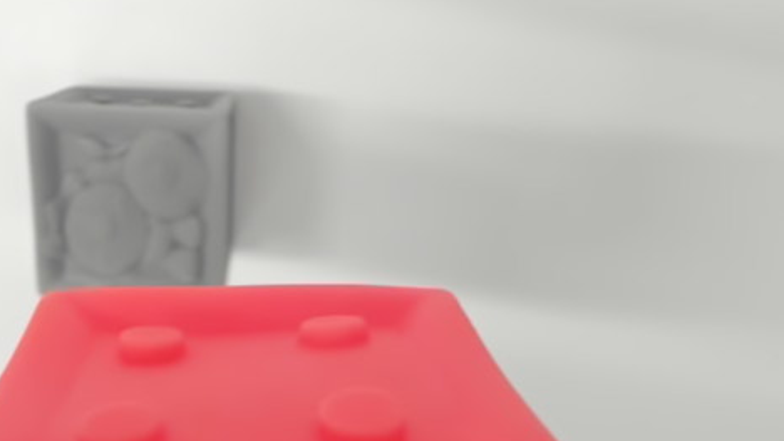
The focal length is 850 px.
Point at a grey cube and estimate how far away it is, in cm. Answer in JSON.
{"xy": [131, 165], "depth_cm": 23.5}
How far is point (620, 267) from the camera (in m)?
0.29
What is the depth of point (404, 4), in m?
0.27
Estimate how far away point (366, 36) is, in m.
0.27
